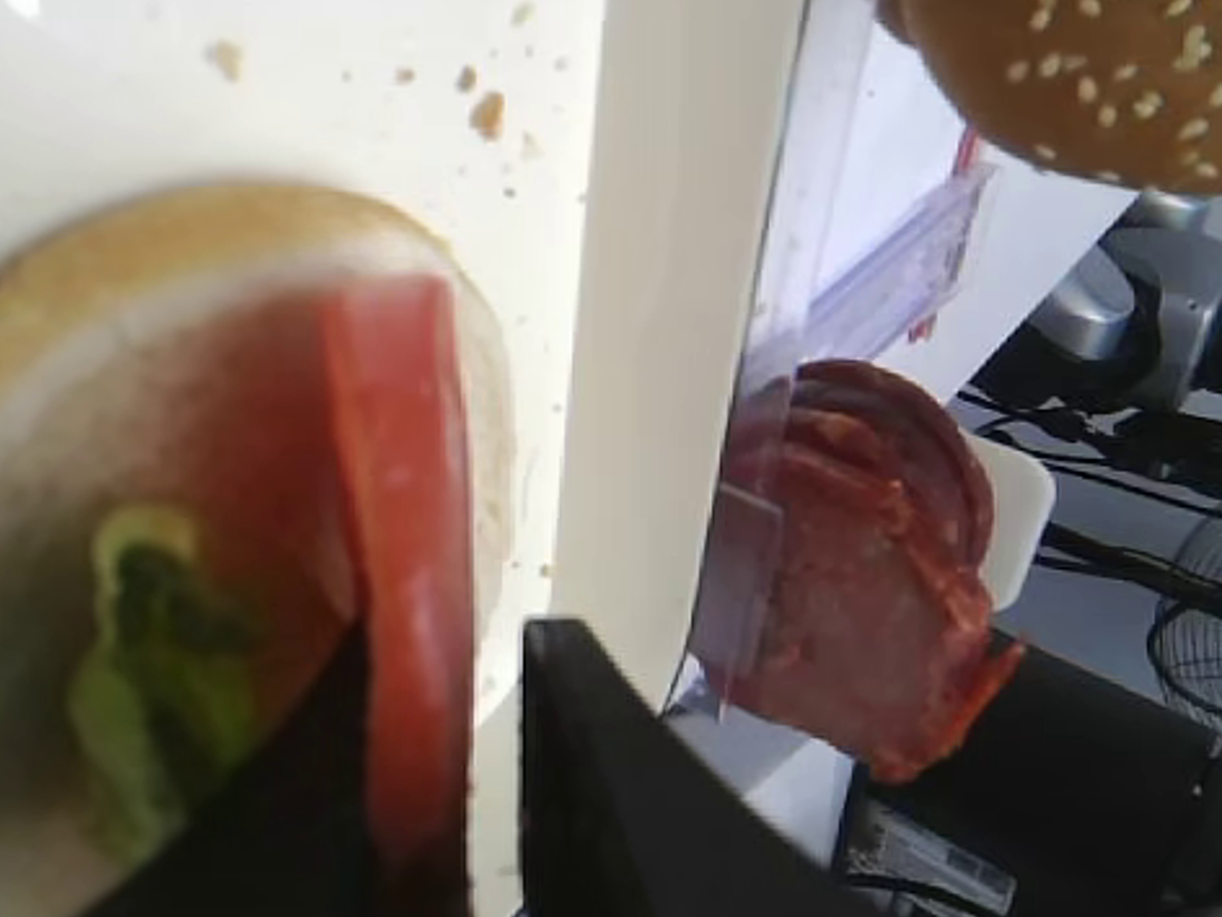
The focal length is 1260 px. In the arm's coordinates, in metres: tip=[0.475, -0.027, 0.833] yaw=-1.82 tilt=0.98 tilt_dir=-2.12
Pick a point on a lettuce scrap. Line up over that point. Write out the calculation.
Lettuce scrap: pixel (164, 685)
Spot straight below the gripper: (178, 552)
Gap right in the picture ≈ -0.018 m
Gap up in the picture ≈ 0.005 m, after correcting for the viewing angle (in raw pixels, the point is below the landing spot)
Picture right, in the arm's axes = (cos(yaw), sin(yaw)) = (cos(-1.82), sin(-1.82)) = (-0.247, -0.969)
Picture up, in the arm's axes = (-sin(yaw), cos(yaw)) = (0.969, -0.247)
Move = gap right × picture right + gap up × picture up = -0.018 × (-0.247, -0.969) + 0.005 × (0.969, -0.247) = (0.009, 0.016) m
Goal = tip + move = (0.475, -0.027) + (0.009, 0.016) = (0.484, -0.011) m
Distance to move = √(0.009² + 0.016²) = 0.018 m
Lined up before the move (within 0.02 m)? 0.018 < 0.02, so yes
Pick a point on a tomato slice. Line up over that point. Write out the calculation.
Tomato slice: pixel (402, 558)
Spot straight below the gripper: (178, 552)
Gap right in the picture ≈ -0.011 m, after correcting for the viewing angle (in raw pixels, the point is right of the landing spot)
Gap up in the picture ≈ 0.028 m
Picture right, in the arm's axes = (cos(yaw), sin(yaw)) = (cos(-1.82), sin(-1.82)) = (-0.247, -0.969)
Picture up, in the arm's axes = (-sin(yaw), cos(yaw)) = (0.969, -0.247)
Move = gap right × picture right + gap up × picture up = -0.011 × (-0.247, -0.969) + 0.028 × (0.969, -0.247) = (0.030, 0.004) m
Goal = tip + move = (0.475, -0.027) + (0.030, 0.004) = (0.505, -0.023) m
Distance to move = √(0.030² + 0.004²) = 0.030 m
Lined up before the move (within 0.02 m)? 0.030 ≥ 0.02, so no
